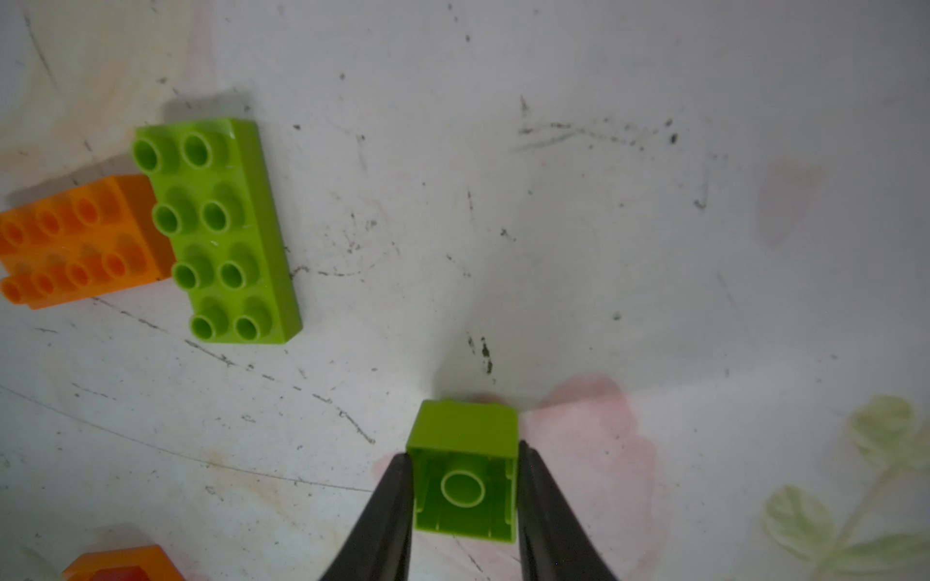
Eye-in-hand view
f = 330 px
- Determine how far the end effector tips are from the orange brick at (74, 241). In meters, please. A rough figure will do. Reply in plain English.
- 0.14 meters.
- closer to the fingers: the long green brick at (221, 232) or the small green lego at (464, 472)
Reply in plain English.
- closer: the small green lego
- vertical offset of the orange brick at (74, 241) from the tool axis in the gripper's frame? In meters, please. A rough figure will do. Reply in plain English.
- In the end effector's frame, the vertical correction needed to align with the orange brick at (74, 241) is 0.05 meters up.
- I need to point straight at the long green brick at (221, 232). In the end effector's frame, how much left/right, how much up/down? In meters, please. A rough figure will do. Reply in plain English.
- Go 0.07 meters to the left and 0.06 meters up.
